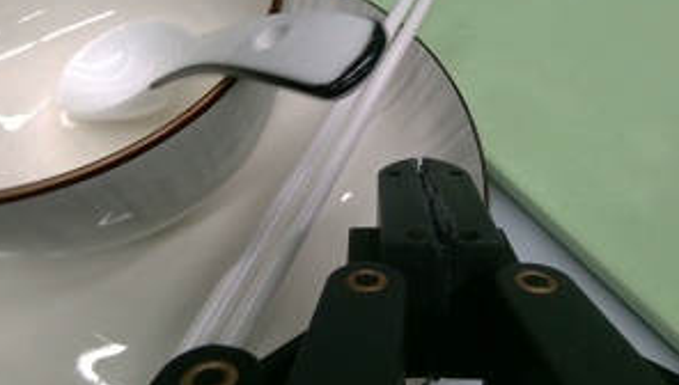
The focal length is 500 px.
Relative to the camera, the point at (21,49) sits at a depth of 158 millimeters.
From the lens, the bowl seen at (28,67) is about 160 millimeters away.
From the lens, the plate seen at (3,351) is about 143 millimeters away.
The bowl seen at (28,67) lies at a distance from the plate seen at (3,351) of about 84 millimeters.
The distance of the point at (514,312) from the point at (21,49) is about 164 millimeters.
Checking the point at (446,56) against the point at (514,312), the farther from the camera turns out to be the point at (446,56).
